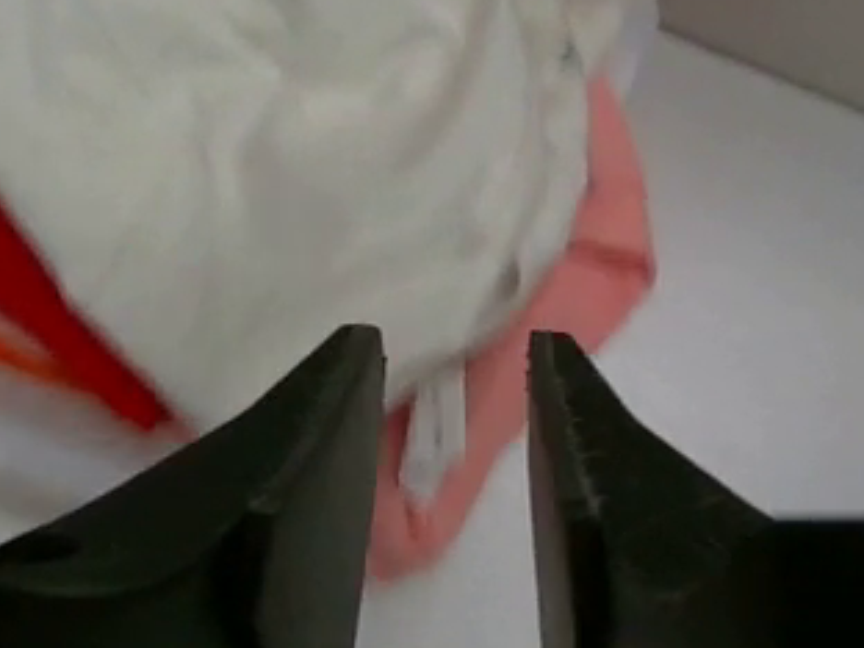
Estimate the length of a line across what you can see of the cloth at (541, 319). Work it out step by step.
Actual size ≈ 13.7 cm
Edge pixels: (388, 577), (638, 158)
Size in the image = √((638 − 388)² + (577 − 158)²) = 488 px
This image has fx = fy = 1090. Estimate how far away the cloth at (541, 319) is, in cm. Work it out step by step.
Depth = focal length × actual size ÷ size in the image = 1090 × 13.7 ÷ 488 = 30.6 cm
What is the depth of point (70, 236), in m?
0.302
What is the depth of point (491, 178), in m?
0.290
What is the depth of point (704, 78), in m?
0.455
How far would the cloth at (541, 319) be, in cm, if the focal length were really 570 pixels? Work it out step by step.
Depth = focal length × actual size ÷ size in the image = 570 × 13.7 ÷ 488 = 16.0 cm
